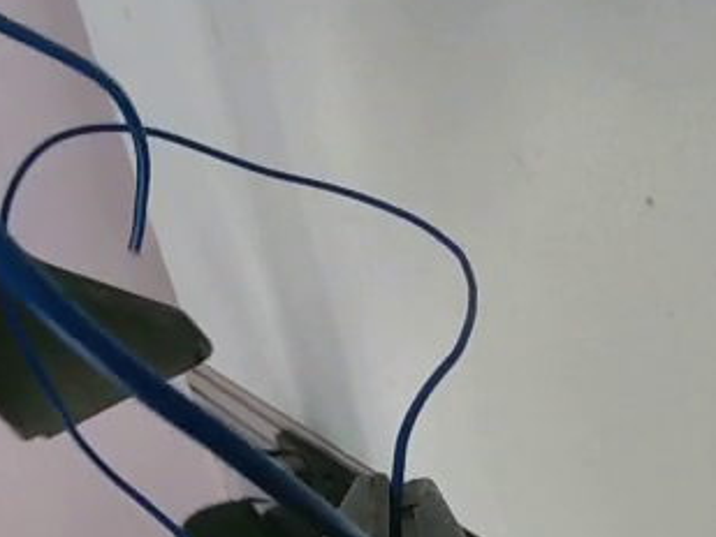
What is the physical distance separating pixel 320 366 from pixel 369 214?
7.03 inches

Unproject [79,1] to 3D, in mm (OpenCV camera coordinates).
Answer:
(-227, -217, 786)

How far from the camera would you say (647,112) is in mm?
331

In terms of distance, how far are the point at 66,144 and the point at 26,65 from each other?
72mm

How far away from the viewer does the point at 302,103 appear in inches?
21.26

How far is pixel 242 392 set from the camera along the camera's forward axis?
833 millimetres

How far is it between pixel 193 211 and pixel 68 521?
0.382 metres

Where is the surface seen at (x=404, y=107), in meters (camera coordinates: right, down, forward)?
(0.023, -0.078, 0.457)

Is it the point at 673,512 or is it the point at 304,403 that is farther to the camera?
the point at 304,403

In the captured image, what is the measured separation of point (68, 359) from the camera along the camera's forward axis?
233 mm

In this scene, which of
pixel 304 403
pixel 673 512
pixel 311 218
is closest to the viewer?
pixel 673 512

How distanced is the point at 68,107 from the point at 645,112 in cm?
62.8

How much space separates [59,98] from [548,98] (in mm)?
580

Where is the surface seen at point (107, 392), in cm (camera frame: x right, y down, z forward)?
(-6.5, 3.2, 23.6)

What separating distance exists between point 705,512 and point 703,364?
7.5cm

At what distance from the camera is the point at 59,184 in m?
0.851

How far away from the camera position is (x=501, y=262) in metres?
0.438

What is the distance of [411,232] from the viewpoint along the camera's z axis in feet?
1.623

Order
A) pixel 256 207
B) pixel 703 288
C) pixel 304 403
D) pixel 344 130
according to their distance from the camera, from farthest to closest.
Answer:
pixel 304 403 → pixel 256 207 → pixel 344 130 → pixel 703 288

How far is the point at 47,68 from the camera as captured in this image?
2.704ft

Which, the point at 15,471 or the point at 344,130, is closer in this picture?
the point at 344,130

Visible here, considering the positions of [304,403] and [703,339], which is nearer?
[703,339]

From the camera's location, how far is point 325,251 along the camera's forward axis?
0.587m
